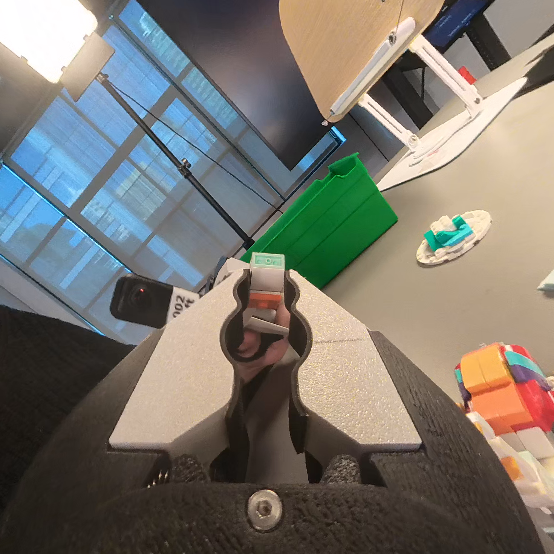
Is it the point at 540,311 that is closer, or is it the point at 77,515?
the point at 77,515

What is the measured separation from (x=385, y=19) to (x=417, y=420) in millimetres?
524

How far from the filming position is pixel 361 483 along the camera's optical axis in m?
0.060

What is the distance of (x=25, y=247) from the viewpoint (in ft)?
9.394

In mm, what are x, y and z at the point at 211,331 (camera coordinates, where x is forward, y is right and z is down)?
(94, -21, 18)

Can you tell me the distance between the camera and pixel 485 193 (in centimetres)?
29.9

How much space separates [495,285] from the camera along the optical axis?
7.94 inches

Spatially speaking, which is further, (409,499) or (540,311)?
(540,311)

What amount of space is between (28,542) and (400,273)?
0.309 m

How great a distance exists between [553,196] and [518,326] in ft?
0.397

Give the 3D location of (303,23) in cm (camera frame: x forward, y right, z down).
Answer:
(57.6, 4.3, -44.1)

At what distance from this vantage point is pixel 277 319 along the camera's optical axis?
27.0 cm

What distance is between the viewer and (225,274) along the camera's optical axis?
0.766ft

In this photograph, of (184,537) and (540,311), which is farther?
(540,311)

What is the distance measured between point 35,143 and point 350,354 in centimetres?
361.3

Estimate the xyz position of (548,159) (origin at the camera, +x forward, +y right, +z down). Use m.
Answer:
(0.264, 0.220, -0.093)

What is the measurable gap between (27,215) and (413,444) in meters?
3.689

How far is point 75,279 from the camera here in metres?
2.945

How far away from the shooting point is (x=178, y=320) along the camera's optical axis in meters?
0.098

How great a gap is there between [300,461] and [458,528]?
0.185 metres

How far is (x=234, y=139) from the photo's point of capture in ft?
9.351
